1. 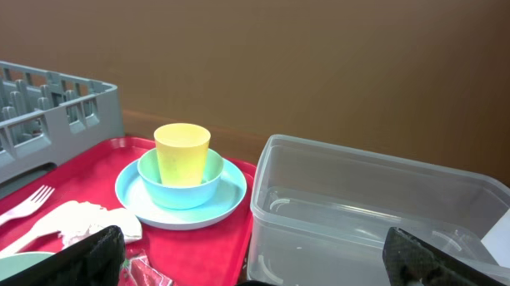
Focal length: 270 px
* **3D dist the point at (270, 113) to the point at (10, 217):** 0.465 metres
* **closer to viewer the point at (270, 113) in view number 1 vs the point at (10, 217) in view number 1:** the point at (10, 217) in view number 1
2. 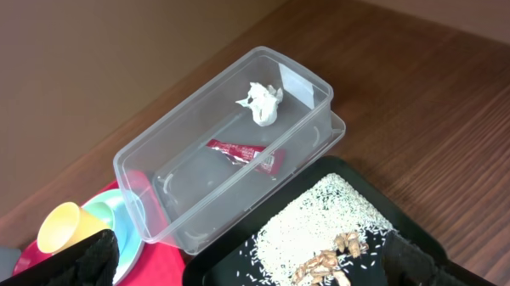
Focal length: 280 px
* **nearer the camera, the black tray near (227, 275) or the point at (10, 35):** the black tray near (227, 275)
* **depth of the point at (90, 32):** 0.504 metres
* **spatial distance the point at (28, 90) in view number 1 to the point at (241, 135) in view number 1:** 0.446 metres
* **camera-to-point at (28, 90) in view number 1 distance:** 0.541 metres
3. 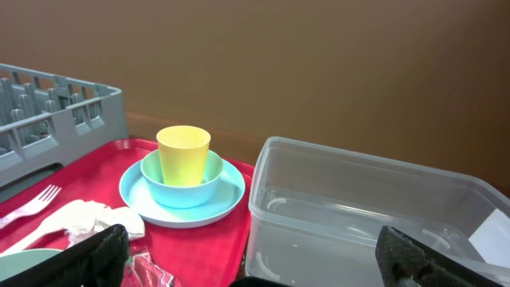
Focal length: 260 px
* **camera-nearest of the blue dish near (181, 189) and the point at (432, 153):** the blue dish near (181, 189)
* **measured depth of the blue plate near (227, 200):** 0.386 metres
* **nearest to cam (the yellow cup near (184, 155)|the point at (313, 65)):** the yellow cup near (184, 155)
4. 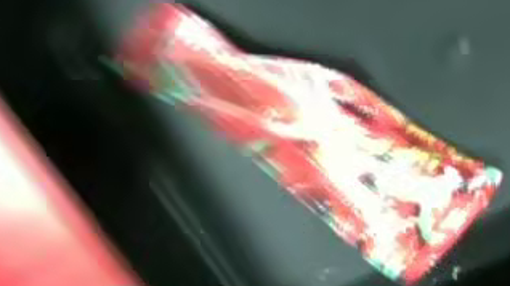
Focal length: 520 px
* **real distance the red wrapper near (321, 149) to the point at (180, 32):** 0.064 metres
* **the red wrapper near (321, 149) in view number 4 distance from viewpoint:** 0.188 metres
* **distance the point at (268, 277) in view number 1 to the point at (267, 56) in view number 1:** 0.425 metres
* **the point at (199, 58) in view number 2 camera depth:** 0.663 metres
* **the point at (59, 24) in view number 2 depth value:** 0.472 metres
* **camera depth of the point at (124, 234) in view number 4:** 0.197 metres
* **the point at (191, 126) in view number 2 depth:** 0.488 metres
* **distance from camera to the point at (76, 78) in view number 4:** 0.202 metres
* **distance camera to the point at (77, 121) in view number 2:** 0.587 metres
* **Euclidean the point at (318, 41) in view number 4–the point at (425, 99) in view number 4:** 0.043 metres
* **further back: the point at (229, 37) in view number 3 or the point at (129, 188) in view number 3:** the point at (229, 37) in view number 3
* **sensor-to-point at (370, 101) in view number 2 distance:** 0.462 metres
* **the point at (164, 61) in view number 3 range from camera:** 0.602 metres
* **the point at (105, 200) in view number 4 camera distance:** 0.198 metres
